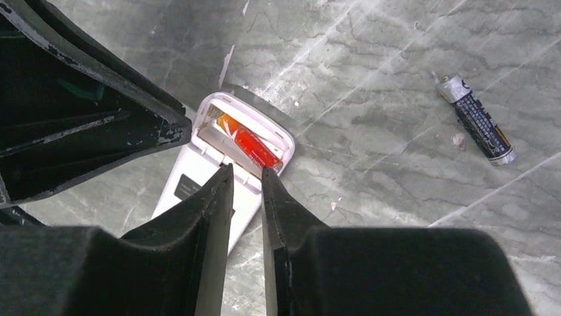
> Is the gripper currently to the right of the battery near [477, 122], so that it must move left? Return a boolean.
false
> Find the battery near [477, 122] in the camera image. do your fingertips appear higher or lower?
lower
